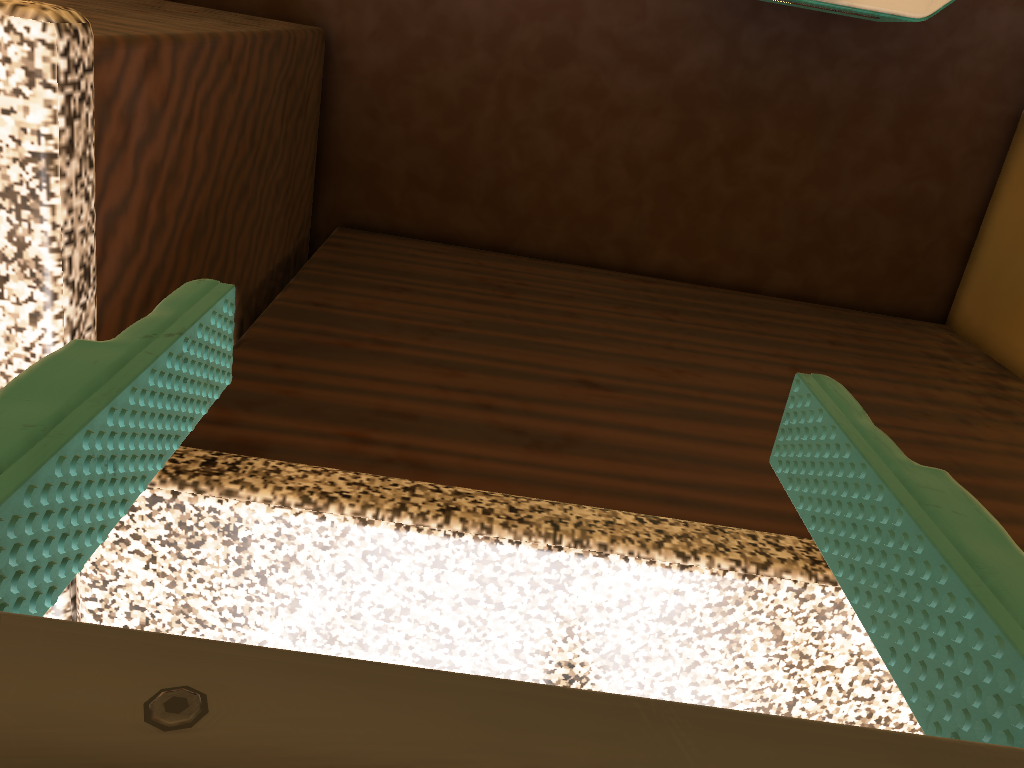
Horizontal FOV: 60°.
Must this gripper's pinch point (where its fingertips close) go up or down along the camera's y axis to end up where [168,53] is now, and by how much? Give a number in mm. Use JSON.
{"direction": "up", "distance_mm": 276}

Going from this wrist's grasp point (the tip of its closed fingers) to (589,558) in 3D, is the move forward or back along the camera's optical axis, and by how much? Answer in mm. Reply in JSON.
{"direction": "forward", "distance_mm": 444}

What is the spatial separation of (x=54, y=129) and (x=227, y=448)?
28.2 cm

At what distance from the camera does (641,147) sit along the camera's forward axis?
4.675 ft

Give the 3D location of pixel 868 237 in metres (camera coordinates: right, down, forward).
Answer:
(0.590, -0.243, 1.478)

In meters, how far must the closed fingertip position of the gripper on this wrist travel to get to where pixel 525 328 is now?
0.94

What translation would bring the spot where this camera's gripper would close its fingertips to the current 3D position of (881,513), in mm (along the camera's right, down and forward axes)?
(64, 24, -53)

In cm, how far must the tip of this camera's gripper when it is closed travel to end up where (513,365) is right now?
80.4

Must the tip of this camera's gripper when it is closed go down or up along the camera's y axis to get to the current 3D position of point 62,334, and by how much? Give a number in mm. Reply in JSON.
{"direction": "up", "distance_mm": 31}

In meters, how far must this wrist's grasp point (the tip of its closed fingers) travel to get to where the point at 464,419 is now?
0.65

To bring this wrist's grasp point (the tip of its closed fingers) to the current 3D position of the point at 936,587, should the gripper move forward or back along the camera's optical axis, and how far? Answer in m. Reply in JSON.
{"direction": "back", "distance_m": 0.072}

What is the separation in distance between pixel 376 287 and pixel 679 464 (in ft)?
1.75

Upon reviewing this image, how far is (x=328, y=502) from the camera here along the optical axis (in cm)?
64.4

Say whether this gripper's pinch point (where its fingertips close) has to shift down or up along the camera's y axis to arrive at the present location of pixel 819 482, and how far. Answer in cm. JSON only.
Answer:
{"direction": "down", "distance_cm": 2.2}

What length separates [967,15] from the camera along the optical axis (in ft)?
4.43

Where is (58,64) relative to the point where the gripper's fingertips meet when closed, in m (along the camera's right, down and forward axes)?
(-0.271, -0.189, 0.326)

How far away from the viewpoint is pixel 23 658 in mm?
71

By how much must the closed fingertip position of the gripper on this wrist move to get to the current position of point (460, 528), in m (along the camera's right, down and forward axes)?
(-0.037, 0.107, 0.439)

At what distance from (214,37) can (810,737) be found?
923 mm

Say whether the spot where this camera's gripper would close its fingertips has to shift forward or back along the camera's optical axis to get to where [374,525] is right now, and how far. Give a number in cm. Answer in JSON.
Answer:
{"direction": "forward", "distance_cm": 43.5}
